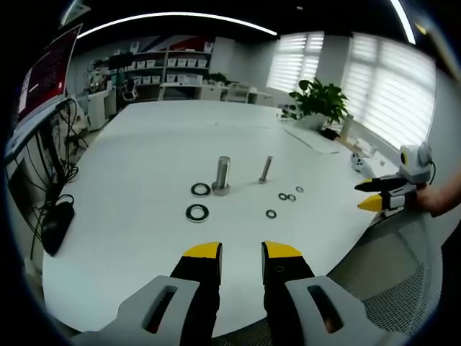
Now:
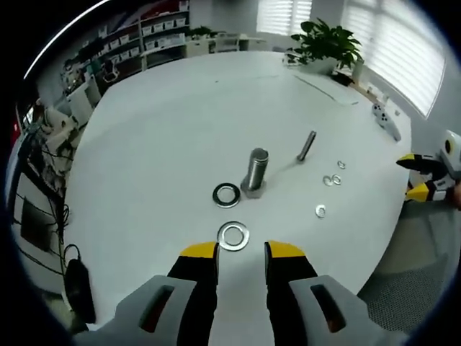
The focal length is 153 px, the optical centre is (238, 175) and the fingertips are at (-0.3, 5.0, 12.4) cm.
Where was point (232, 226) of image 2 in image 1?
[198, 207]
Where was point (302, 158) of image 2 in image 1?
[263, 178]
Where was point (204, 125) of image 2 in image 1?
[197, 149]
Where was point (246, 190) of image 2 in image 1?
[215, 188]
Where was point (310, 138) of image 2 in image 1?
[267, 162]
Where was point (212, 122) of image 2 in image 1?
[204, 149]
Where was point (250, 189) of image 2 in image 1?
[217, 187]
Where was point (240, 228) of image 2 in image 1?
[204, 209]
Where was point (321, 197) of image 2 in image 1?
[274, 205]
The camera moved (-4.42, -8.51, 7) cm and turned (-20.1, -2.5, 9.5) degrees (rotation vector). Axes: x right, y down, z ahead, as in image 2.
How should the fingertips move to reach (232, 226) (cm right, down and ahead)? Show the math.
Same point in image 1: (198, 207)
Lens distortion: small
With the camera's turn undone = (198, 207) rotated by (20.1, 2.5, -9.5) degrees = (207, 158)
Parallax in y = 158 − 226 = -68 px
Pixels from centre = 158 − 175 = -17 px
Depth = (focal length × move down − pixels from centre × move ahead) ÷ parallax = (153 × (-8.51) − (-17) × 7) ÷ (-68) = (-1302.03 − (-119)) ÷ (-68) = -1183.03 ÷ (-68) = 17.4 cm
Right of the camera ≈ -0.7 cm
Down from the camera ≈ 6.1 cm
From the fingertips = (right, down, depth) − fingertips = (-0.7, 6.1, 17.4) − (-0.3, 5.0, 12.4) = (-0.4, 1.1, 5.0) cm
Between the fingers? no
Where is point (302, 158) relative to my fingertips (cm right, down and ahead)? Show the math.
Same point in image 1: (263, 178)
Lens distortion: small
With the camera's turn undone = (263, 178) rotated by (20.1, 2.5, -9.5) degrees = (267, 117)
Parallax in y = 117 − 158 = -41 px
Pixels from centre = 117 − 175 = -58 px
Depth = (focal length × move down − pixels from centre × move ahead) ÷ parallax = (153 × (-8.51) − (-58) × 7) ÷ (-41) = (-1302.03 − (-406)) ÷ (-41) = -896.03 ÷ (-41) = 21.9 cm
Right of the camera ≈ 9.9 cm
Down from the camera ≈ -2.6 cm
From the fingertips = (right, down, depth) − fingertips = (9.9, -2.6, 21.9) − (-0.3, 5.0, 12.4) = (10.2, -7.6, 9.5) cm
Between the fingers? no
